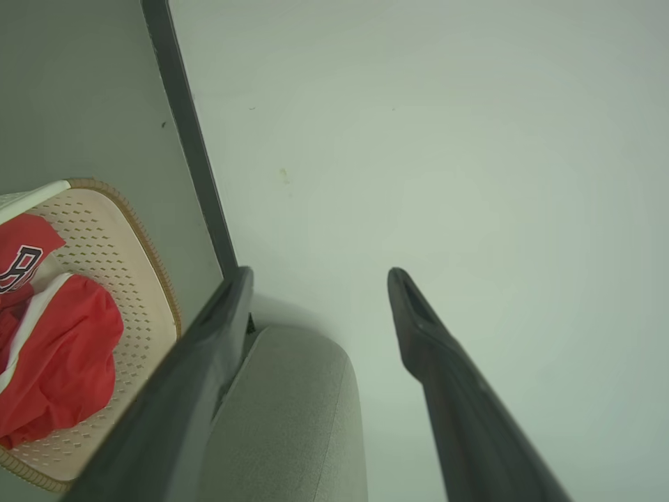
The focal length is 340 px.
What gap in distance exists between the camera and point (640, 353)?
0.64 meters

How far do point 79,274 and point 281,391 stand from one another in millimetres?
440

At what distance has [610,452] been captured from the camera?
0.75 meters

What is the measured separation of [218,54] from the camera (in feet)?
1.80

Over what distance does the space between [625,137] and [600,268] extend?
220mm

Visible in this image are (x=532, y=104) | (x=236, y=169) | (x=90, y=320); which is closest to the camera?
(x=90, y=320)

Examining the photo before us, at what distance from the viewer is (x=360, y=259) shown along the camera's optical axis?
683 mm

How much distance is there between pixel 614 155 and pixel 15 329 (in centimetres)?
80.0

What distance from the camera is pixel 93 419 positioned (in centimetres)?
39.1

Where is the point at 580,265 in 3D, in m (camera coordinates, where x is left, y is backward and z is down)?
(-0.429, -0.599, 0.025)

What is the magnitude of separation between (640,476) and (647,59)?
889 mm

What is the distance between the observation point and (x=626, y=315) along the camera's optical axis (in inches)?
24.20

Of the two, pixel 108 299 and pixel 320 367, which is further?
pixel 320 367

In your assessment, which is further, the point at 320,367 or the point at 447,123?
the point at 320,367

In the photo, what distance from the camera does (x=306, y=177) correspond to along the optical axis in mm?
624

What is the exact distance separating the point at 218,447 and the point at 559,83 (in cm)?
77.7

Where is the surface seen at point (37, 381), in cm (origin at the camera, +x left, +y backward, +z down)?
(31.8, -32.8, 13.9)

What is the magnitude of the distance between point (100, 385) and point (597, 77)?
0.76 m

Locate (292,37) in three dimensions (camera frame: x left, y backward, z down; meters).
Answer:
(0.064, -0.526, -0.329)

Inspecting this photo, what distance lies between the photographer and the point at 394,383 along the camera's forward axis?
818 millimetres

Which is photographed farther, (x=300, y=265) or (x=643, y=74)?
(x=300, y=265)

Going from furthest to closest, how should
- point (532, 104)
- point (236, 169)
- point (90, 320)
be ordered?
point (236, 169) > point (532, 104) > point (90, 320)

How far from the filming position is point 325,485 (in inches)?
21.96
